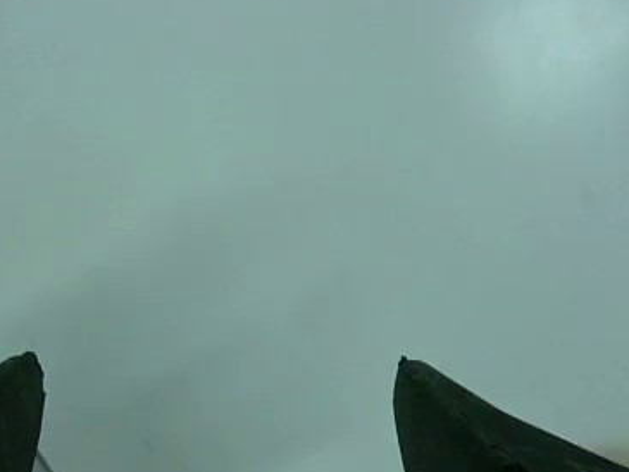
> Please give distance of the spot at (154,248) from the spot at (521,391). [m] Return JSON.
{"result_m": 0.19}
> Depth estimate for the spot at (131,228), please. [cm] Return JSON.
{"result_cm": 34}
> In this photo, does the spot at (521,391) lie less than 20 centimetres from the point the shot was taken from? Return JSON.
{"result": false}
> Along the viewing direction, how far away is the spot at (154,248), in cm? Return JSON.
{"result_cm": 34}
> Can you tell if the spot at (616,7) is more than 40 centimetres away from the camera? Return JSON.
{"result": false}
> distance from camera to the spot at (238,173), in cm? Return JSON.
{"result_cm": 33}
